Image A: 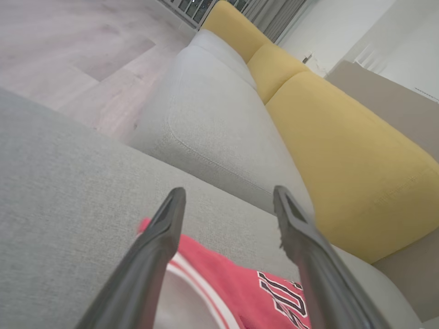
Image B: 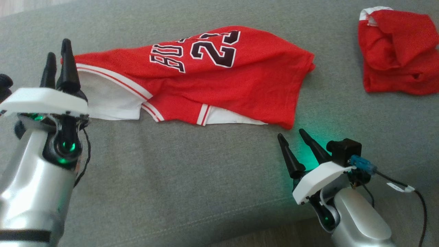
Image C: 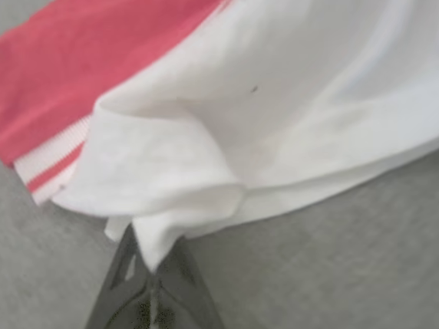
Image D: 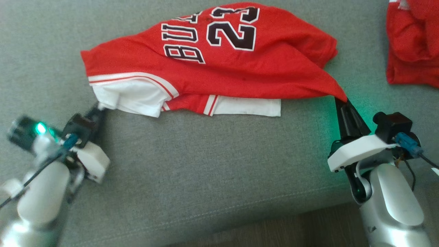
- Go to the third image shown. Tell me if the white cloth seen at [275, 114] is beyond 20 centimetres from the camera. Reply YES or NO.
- NO
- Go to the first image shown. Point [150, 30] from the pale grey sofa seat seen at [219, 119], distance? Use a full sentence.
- Going straight from point [150, 30] to the pale grey sofa seat seen at [219, 119] covers 198.5 centimetres.
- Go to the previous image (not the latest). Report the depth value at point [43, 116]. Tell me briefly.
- From the lens, point [43, 116] is about 12.1 centimetres away.
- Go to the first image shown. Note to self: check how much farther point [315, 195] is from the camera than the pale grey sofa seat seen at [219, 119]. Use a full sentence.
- The offset in depth of point [315, 195] relative to the pale grey sofa seat seen at [219, 119] is 13.9 centimetres.
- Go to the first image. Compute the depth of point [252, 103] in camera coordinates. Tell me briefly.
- Point [252, 103] lies at roughly 100.6 centimetres from the camera.
